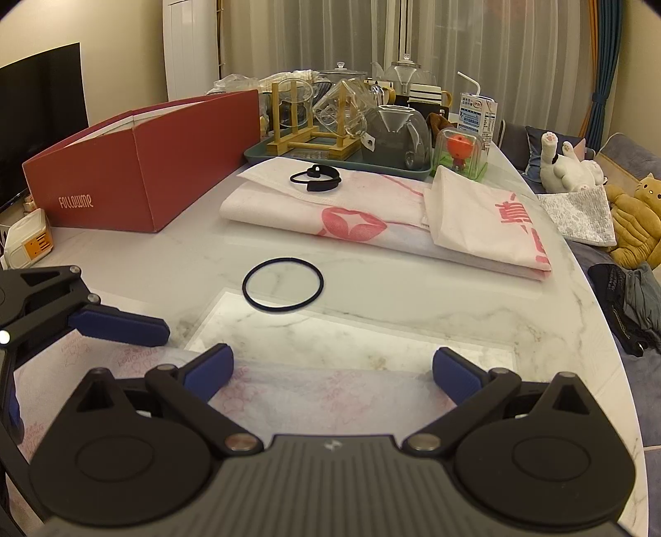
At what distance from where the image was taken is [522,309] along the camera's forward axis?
0.19 meters

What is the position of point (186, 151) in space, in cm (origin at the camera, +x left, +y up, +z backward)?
(15.2, 13.5, -27.1)

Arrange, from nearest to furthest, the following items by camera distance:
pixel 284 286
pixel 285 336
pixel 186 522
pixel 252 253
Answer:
pixel 186 522
pixel 285 336
pixel 284 286
pixel 252 253

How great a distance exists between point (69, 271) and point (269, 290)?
131 mm

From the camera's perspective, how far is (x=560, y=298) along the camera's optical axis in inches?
7.67

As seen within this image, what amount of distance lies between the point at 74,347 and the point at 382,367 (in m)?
0.20

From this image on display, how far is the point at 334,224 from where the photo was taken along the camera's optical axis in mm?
237

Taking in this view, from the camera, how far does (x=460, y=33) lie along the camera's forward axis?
4.370ft

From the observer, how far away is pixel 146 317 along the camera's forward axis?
5.92 inches

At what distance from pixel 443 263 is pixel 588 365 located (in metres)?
0.14

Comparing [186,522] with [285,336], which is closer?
[186,522]

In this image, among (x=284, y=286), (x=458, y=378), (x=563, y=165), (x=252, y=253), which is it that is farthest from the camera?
(x=563, y=165)

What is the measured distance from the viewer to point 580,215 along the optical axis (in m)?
0.90

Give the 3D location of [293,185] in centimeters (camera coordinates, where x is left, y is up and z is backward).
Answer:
(3.9, 9.4, -28.8)

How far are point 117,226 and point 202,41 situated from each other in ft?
6.39

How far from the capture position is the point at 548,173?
3.781 ft

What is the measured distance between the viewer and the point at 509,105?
1.53 metres

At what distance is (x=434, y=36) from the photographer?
1.41 metres

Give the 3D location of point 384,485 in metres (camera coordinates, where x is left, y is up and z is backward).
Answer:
(-0.008, -0.033, -0.042)

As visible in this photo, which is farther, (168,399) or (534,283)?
(534,283)

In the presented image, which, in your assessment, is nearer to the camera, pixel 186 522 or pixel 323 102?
pixel 186 522

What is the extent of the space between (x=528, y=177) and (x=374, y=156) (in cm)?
142.4

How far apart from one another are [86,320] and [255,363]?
0.10 meters
